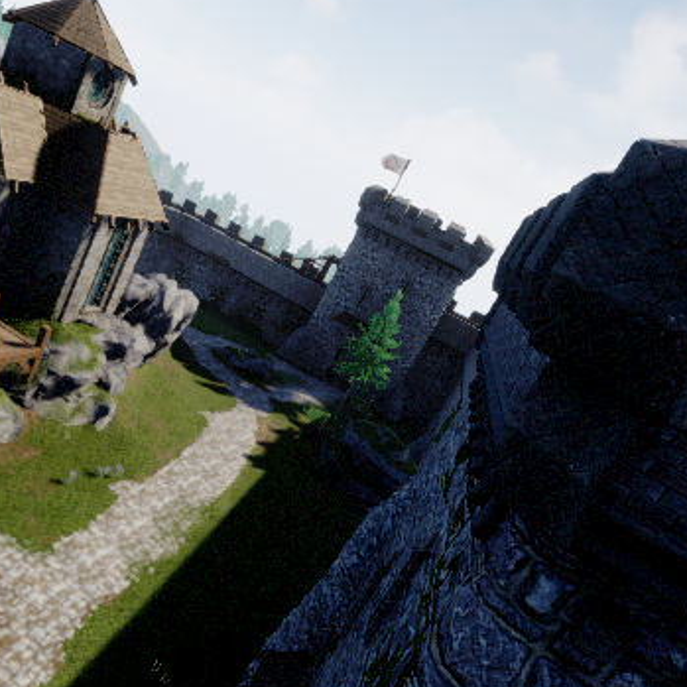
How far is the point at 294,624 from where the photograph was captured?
16.3 meters

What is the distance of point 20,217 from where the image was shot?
26.6 meters

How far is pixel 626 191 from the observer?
5375 millimetres

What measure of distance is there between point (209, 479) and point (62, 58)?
68.9 feet

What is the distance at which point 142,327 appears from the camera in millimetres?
34330

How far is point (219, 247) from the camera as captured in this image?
62.5 metres

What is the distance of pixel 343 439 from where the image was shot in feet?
139

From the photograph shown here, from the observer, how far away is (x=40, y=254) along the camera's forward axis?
27.3 meters

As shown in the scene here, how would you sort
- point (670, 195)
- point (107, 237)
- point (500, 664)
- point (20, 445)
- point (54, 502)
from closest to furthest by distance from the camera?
point (670, 195), point (500, 664), point (54, 502), point (20, 445), point (107, 237)

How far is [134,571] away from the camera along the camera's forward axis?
72.8ft

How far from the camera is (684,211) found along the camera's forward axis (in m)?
5.01

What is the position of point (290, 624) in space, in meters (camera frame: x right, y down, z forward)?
(-1.50, 7.41, 16.49)

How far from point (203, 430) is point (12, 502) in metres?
14.5

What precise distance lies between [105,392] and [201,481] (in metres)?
6.49

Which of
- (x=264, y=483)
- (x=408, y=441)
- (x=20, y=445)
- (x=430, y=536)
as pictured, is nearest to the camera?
(x=430, y=536)

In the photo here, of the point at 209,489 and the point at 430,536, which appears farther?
the point at 209,489

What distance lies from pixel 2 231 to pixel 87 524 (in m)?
13.4

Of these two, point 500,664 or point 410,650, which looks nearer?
point 500,664

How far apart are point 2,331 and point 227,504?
13.2 meters

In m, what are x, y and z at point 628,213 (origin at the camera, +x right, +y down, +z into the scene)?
(2.12, -0.99, 5.31)

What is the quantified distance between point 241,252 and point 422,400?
74.1 ft

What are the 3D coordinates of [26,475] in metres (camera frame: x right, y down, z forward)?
(-12.78, 5.33, 23.48)
